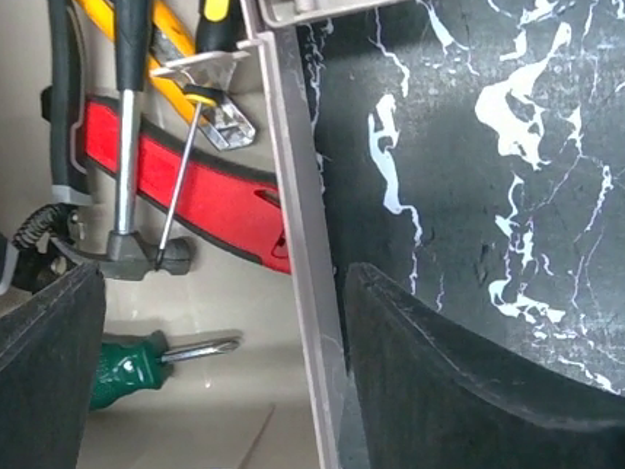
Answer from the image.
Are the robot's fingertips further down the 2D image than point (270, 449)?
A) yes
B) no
B)
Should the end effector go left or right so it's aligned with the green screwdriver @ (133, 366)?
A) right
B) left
B)
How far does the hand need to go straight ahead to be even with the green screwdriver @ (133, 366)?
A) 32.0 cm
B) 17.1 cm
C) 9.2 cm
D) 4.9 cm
D)
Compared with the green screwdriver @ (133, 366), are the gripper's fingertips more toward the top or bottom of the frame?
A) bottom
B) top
B)
